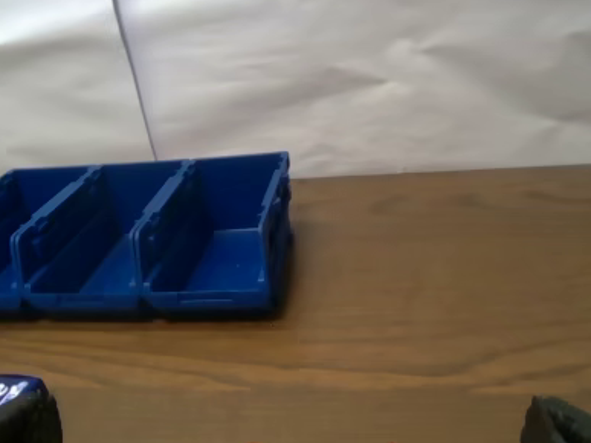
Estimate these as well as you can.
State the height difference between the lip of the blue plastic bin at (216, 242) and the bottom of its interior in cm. 8
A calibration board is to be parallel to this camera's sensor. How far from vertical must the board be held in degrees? 28
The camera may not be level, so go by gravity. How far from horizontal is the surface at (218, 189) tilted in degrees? 88
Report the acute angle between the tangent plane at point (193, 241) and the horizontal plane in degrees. 86
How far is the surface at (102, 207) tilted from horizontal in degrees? 88
